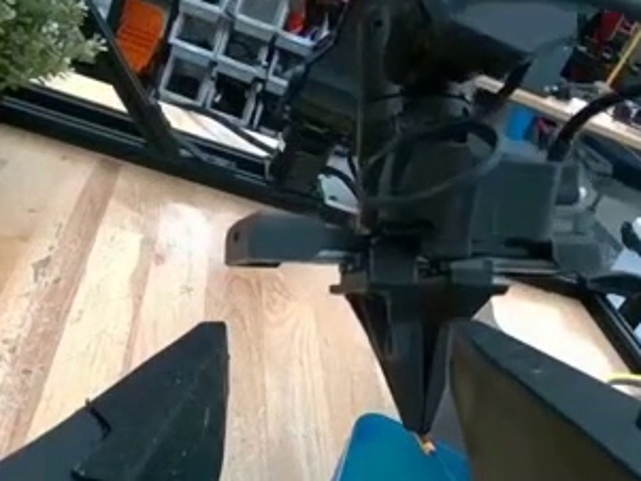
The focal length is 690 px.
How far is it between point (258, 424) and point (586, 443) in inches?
15.52

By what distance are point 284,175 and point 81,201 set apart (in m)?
0.213

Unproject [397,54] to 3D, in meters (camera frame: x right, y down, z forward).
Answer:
(0.033, -0.083, 0.308)

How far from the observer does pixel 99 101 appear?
2.375 feet

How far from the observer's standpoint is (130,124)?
69.5cm

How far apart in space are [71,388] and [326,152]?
0.380 m

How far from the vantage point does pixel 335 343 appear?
55.5cm

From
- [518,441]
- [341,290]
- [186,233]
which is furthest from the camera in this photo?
[186,233]

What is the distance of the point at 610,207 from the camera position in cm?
344.0

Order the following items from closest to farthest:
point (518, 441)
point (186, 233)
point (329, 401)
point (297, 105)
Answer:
point (518, 441)
point (329, 401)
point (186, 233)
point (297, 105)

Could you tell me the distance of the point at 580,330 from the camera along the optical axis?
74.9cm

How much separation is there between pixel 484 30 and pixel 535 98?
7.146ft

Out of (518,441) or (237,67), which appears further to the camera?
(237,67)

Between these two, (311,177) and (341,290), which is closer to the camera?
(341,290)

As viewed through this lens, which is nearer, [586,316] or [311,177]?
[311,177]

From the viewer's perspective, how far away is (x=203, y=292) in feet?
1.774

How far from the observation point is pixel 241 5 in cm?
223.2

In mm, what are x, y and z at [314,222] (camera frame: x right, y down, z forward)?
(-4, -8, 304)

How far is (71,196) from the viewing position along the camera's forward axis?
0.578 metres

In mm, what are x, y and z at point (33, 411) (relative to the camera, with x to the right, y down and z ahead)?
(-164, 97, 380)

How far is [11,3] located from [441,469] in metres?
0.421

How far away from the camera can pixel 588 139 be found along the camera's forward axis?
3242 mm

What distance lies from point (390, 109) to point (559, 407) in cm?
26.4
